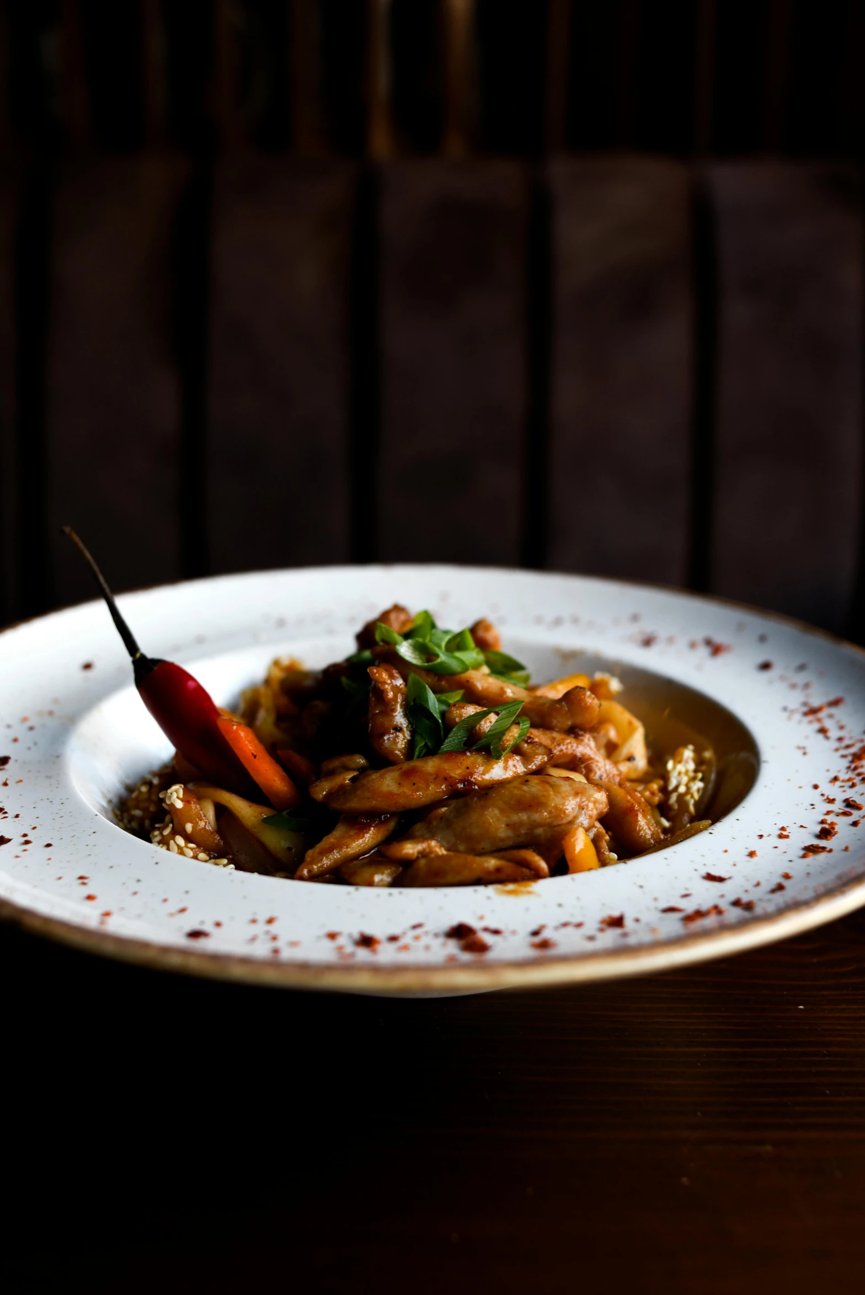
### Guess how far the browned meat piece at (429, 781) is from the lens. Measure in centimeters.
~41.4 centimeters

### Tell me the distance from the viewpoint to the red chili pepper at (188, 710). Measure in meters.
~0.449 meters

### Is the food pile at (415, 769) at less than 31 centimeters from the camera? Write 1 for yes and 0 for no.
0

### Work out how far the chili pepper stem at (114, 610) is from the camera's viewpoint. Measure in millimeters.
~445 millimeters

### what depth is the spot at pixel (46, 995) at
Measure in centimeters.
~39.1 centimeters

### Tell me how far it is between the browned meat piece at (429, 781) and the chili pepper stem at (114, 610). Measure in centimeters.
~10.7 centimeters

